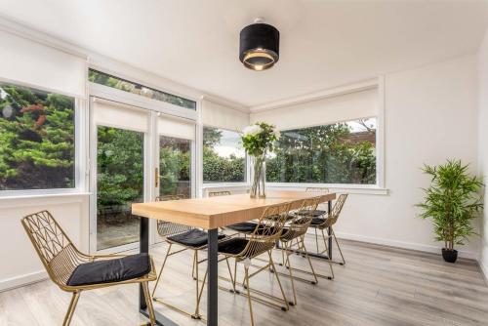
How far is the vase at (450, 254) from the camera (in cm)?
314.6
